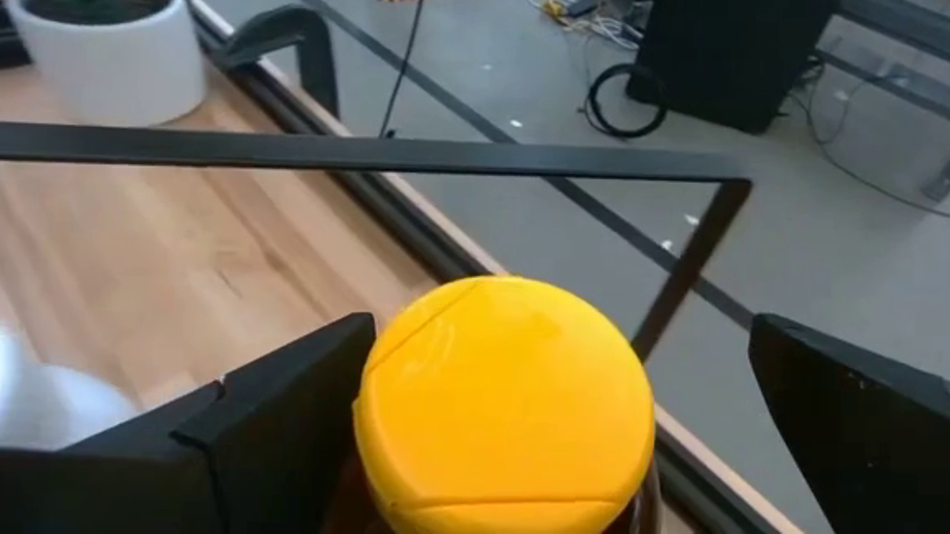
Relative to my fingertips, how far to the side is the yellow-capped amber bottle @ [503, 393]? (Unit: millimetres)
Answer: Left: 13 millimeters
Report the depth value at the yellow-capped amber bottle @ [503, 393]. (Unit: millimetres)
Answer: About 79 millimeters
